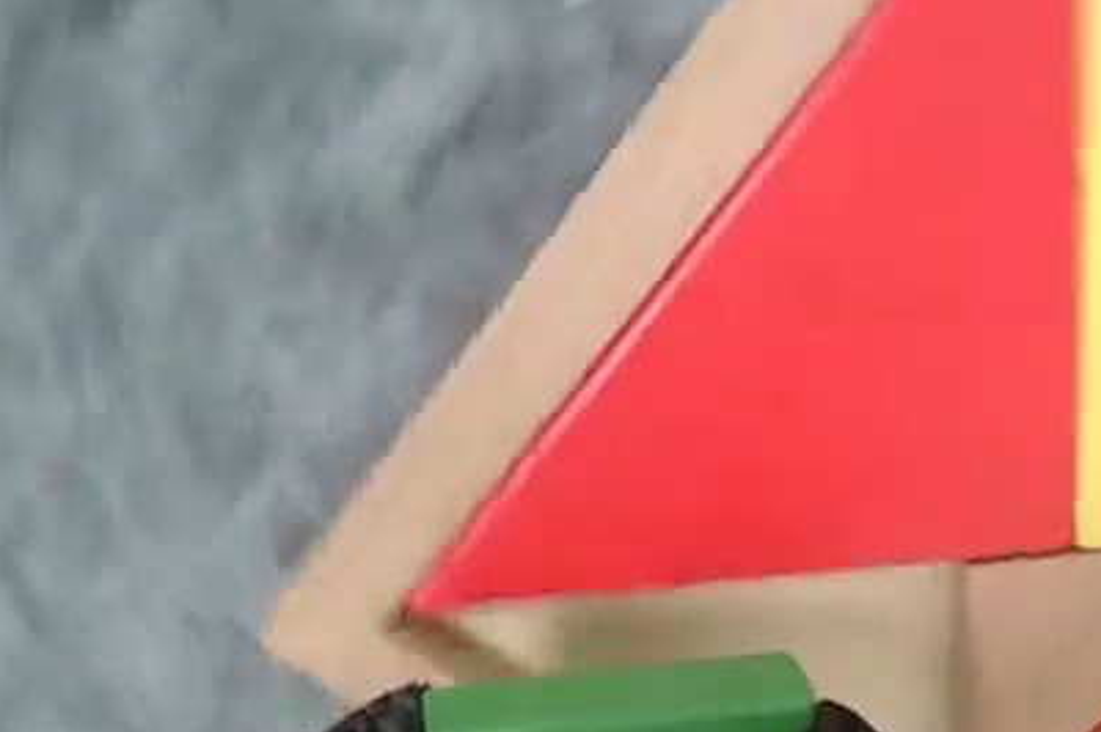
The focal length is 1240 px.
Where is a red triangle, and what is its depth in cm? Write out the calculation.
Position in the image: (840, 392)
Edge pixels: (711, 224), (1072, 503)
Apparent size = sqrt((1072 - 711)^2 + (503 - 224)^2) = 456 px
Real size ≈ 4.6 cm
Depth = focal length * real size / apparent size = 1240 * 4.6 / 456 = 12.5 cm
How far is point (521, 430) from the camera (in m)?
0.123
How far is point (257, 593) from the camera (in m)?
0.139
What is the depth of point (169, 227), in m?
0.122
